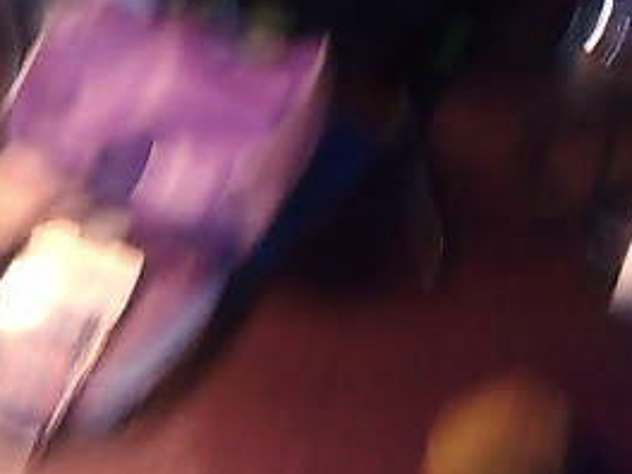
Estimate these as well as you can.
What distance is the kiwi at pixel <494, 453> from the camera at, in centimetres? Format: JSON
Answer:
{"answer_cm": 53.1}
Pixel <252, 13> or pixel <27, 89>: which one is nearer the camera? Format: JSON
Answer:
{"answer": "pixel <27, 89>"}
What's the camera's distance to pixel <168, 374>, in centimetres? Format: JSON
Answer:
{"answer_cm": 55.5}
How far apart, point to point, are pixel <252, 13> and the kiwi at pixel <494, 453>, in centimetres? Format: JSON
Answer:
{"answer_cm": 28.3}
How far is pixel <257, 266> away from pixel <27, 89>, in centimetres? Format: JSON
Answer:
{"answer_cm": 14.7}
Estimate, in the real 3D scene, the distance from pixel <168, 374> to pixel <65, 341>. Use centimetres. Format: JSON
Answer:
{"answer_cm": 5.3}
Distance of pixel <65, 341> from the lens, in centimetres? Format: JSON
Answer:
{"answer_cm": 55.6}
Could you estimate how far pixel <257, 266> is from the camera, in centimetres? Format: JSON
Answer:
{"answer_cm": 58.2}
